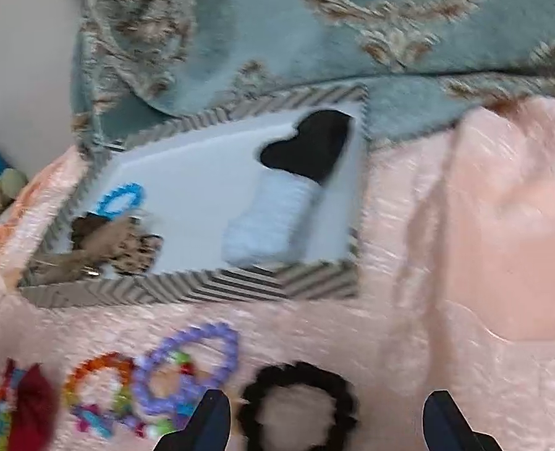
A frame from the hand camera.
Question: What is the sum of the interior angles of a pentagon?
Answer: The interior angles of a pentagon add up to 540 degrees.

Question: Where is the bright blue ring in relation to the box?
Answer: The bright blue ring is inside the box, next to the brown fabric items.

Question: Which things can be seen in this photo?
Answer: There is an open box, colorful bracelets, a black ruffled ring, some soft fabric items, a pink cloth, a patterned blue-green fabric and two dark gripper tips.

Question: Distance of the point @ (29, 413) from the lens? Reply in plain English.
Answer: From the viewpoint of this photo, the point @ (29, 413) is 8.1 in away.

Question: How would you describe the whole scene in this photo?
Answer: A shallow box with a striped rim sits on a pale pink cloth, holding a few small soft accessories. Several bracelets and a black ruffled ring lie in front of it, with a patterned blue-green fabric behind. Two dark gripper tips show at the bottom edge.

